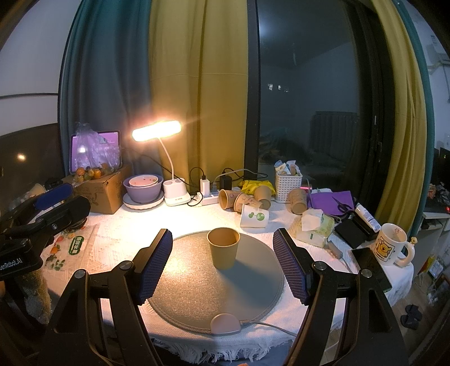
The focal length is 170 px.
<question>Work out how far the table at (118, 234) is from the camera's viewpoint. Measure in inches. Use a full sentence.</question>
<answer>The table at (118, 234) has a depth from the camera of 17.9 in.</answer>
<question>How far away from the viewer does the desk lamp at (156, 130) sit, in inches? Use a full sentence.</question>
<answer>The desk lamp at (156, 130) appears at a camera distance of 19.4 in.</answer>
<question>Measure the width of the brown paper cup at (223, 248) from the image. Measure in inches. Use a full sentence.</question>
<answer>The brown paper cup at (223, 248) measures 2.3 in across.</answer>
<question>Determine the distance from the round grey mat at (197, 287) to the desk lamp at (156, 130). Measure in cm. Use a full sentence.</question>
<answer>The direct distance between the round grey mat at (197, 287) and the desk lamp at (156, 130) works out to 44.7 cm.</answer>
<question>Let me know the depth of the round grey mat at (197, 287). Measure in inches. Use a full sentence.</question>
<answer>In camera coordinates, the round grey mat at (197, 287) has a depth of 12.2 in.</answer>
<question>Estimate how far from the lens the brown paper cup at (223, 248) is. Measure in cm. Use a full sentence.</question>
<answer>The distance between the lens and the brown paper cup at (223, 248) is 32.7 cm.</answer>
